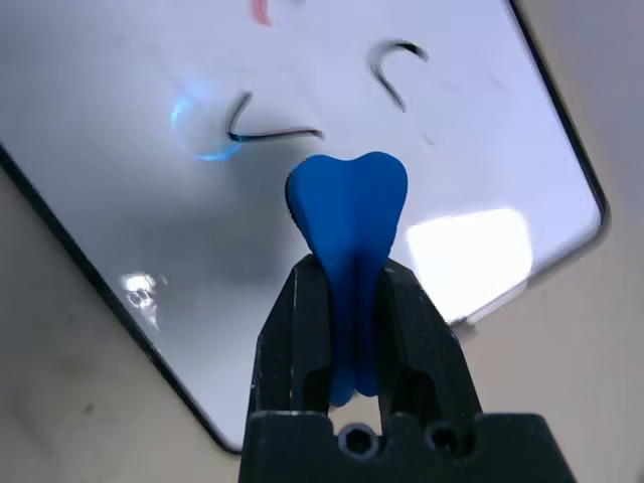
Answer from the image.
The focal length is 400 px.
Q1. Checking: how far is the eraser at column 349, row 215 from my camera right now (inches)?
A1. around 4.3 inches

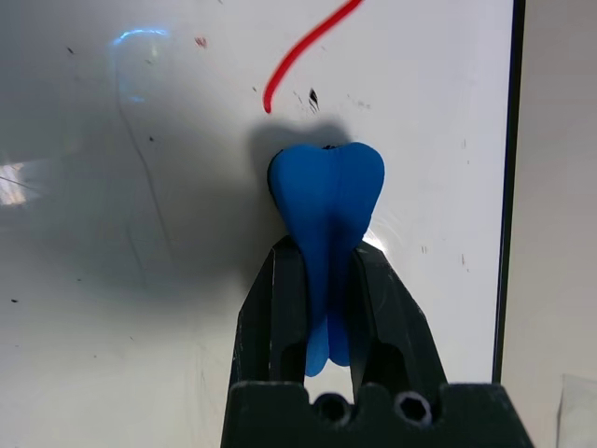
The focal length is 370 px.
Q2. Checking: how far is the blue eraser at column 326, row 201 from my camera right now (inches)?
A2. around 4.4 inches

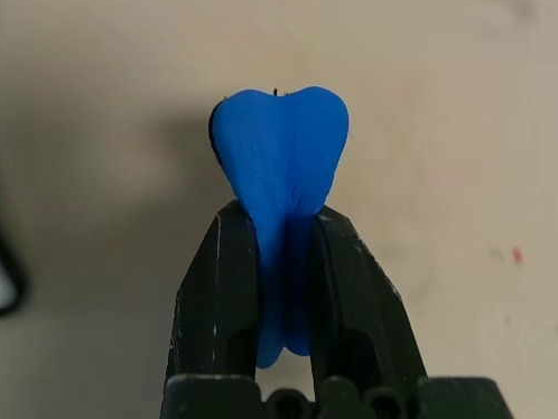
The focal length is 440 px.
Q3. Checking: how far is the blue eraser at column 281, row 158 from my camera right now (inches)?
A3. around 4.3 inches

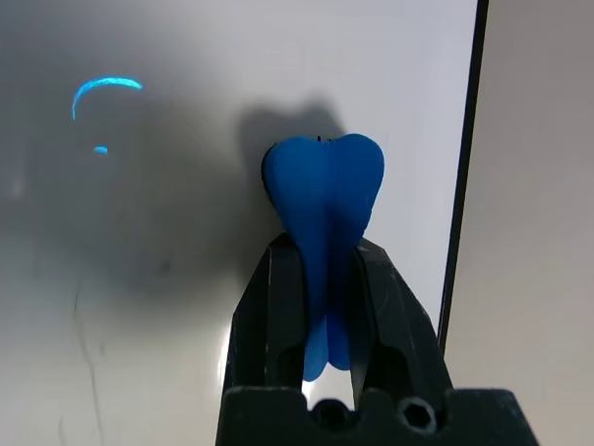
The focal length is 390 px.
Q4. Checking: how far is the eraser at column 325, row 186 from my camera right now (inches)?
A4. around 4.4 inches

